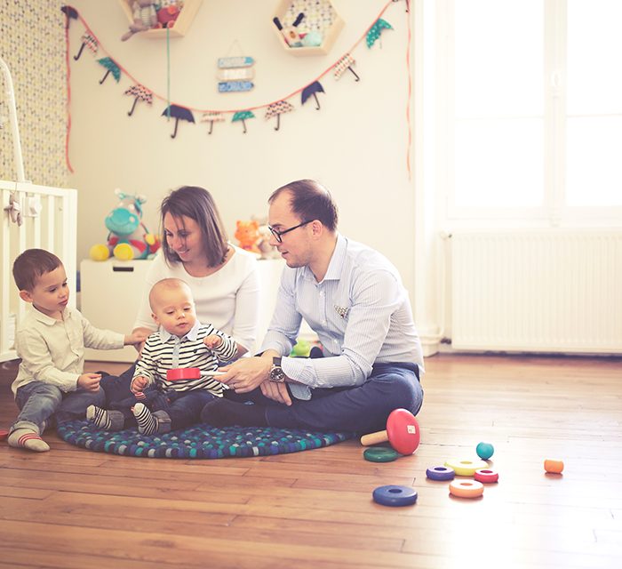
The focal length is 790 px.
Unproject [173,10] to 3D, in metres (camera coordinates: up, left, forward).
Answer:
(1.37, 0.69, 3.95)

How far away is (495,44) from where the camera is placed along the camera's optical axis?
12.7 ft

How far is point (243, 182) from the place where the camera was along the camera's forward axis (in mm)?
4016

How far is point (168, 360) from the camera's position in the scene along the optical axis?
2201mm

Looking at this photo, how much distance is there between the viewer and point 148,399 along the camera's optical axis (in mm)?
2201

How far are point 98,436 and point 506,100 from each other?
268 cm

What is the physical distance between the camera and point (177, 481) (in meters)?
1.73

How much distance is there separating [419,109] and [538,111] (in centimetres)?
59

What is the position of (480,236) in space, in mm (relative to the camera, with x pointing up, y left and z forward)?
(230, -805, 3756)

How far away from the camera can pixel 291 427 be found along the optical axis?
2104mm

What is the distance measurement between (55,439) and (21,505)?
0.58 meters

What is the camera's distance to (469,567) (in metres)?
1.23

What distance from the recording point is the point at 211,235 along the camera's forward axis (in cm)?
240

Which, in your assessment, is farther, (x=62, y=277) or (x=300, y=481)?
(x=62, y=277)

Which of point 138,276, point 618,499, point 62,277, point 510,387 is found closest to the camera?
point 618,499

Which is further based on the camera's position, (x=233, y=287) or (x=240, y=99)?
(x=240, y=99)

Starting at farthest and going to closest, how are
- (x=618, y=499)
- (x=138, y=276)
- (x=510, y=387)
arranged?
(x=138, y=276)
(x=510, y=387)
(x=618, y=499)

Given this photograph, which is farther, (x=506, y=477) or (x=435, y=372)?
(x=435, y=372)

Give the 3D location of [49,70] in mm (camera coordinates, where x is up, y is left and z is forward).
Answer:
(1101, 1348, 4070)

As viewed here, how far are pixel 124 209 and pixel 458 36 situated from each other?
184 centimetres

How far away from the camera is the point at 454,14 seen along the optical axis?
3.89m

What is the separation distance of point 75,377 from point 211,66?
7.34 ft

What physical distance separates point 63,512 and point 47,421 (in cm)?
78
